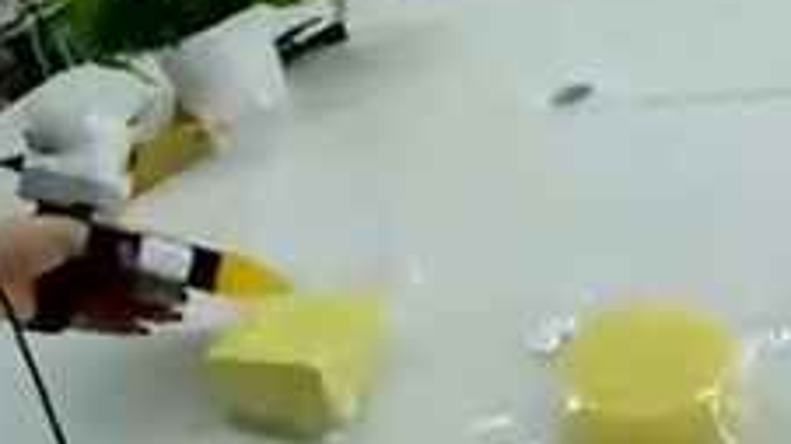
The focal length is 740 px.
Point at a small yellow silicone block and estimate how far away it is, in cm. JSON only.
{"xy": [292, 361], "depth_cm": 37.1}
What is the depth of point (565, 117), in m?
0.617
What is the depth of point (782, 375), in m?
0.301
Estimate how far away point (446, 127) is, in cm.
67.9
